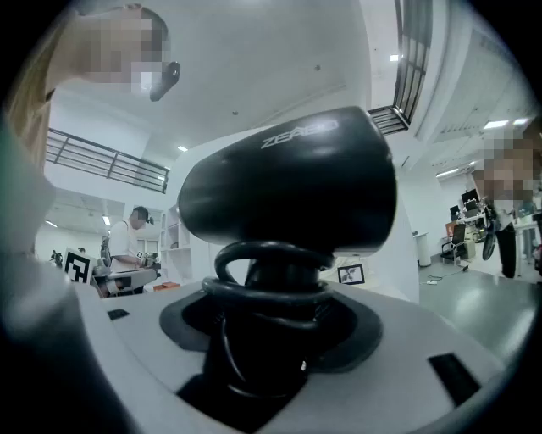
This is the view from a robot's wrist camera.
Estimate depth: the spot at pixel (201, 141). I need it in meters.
Approximately 4.455 meters.
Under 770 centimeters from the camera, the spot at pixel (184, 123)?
Yep.
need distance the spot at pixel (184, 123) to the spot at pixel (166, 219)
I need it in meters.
Approximately 4.375 meters.
